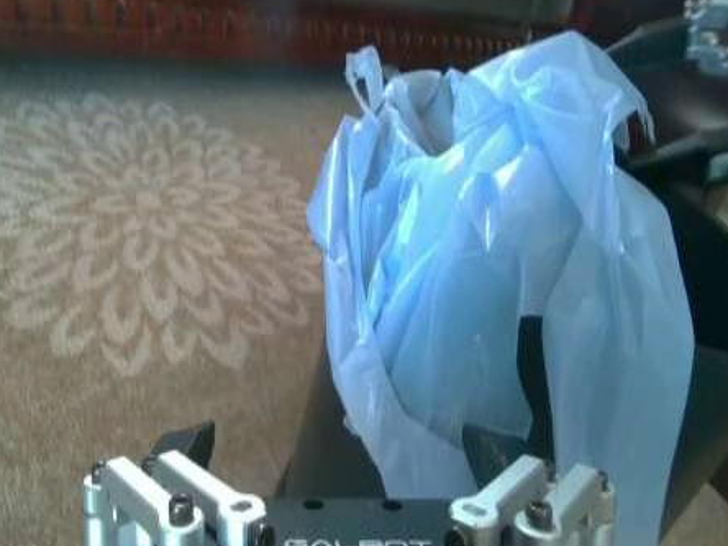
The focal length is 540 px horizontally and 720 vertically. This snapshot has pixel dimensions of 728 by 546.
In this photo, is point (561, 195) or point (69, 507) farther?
point (69, 507)

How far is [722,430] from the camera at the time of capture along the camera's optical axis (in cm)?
24.7

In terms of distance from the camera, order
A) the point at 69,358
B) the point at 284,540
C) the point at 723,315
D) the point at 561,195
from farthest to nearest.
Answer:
the point at 69,358
the point at 723,315
the point at 561,195
the point at 284,540

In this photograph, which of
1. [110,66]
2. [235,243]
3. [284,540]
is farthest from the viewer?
[110,66]

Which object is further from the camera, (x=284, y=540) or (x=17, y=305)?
(x=17, y=305)

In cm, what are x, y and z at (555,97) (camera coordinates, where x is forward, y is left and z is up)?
(22.5, -7.7, 5.4)

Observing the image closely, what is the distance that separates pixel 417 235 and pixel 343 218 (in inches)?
1.62

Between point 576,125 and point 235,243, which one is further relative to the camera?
point 235,243

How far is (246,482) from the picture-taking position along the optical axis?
435 mm

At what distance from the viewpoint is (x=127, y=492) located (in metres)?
0.134

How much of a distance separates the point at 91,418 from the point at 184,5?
46.7cm

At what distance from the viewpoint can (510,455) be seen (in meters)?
0.167

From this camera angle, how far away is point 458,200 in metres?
0.221

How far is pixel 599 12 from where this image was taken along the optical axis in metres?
0.692

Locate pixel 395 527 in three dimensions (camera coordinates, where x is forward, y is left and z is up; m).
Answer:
(0.131, -0.007, -0.046)

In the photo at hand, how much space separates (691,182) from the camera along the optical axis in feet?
1.061

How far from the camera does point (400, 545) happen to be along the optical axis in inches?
4.92

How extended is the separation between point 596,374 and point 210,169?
61.1cm

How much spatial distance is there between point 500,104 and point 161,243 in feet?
1.493

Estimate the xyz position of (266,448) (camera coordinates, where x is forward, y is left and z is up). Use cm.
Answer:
(46.3, 8.6, -11.5)

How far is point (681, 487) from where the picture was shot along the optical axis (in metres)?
0.260

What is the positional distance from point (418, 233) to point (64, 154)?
1.868ft

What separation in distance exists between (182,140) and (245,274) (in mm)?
242
